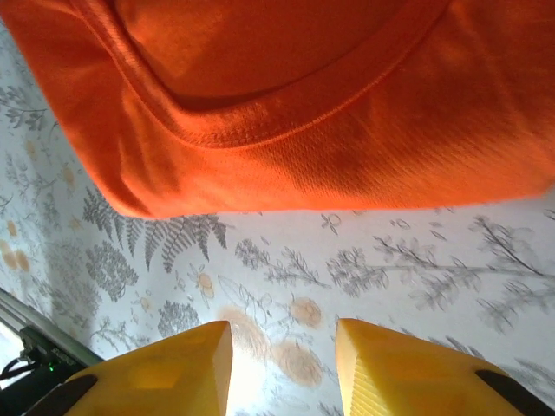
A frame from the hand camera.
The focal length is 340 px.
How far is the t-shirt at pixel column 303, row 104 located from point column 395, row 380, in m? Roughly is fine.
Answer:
0.08 metres.
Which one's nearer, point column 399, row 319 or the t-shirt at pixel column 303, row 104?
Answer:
The t-shirt at pixel column 303, row 104.
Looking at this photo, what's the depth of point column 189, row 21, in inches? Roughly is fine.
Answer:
5 inches.
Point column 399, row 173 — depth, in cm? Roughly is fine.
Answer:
10 centimetres.
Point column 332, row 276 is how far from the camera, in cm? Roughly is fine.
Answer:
17 centimetres.
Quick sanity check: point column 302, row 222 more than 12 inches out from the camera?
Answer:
No.
